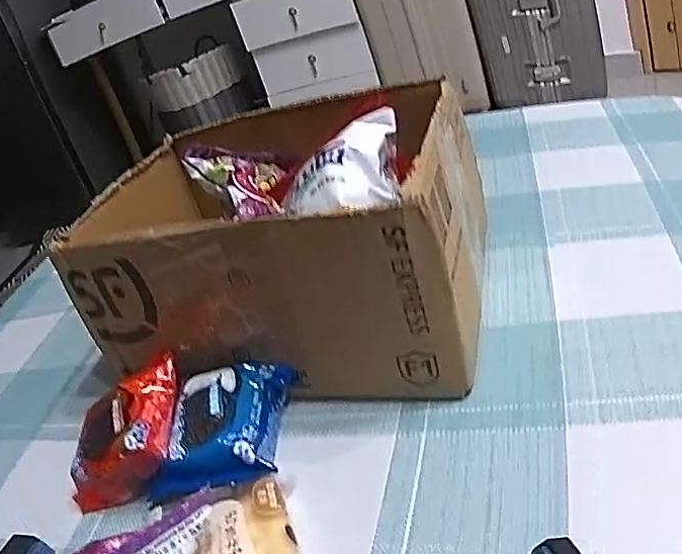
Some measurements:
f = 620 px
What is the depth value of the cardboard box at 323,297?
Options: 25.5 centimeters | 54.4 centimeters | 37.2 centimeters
25.5 centimeters
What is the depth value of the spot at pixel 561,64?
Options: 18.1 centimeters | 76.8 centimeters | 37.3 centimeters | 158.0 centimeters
158.0 centimeters
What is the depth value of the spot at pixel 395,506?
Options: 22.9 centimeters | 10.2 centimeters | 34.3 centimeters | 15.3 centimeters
22.9 centimeters
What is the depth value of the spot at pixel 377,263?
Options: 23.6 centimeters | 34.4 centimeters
23.6 centimeters
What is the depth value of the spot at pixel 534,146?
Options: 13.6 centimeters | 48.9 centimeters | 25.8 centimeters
48.9 centimeters
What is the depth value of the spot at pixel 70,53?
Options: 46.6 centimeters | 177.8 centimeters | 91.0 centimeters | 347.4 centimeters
177.8 centimeters
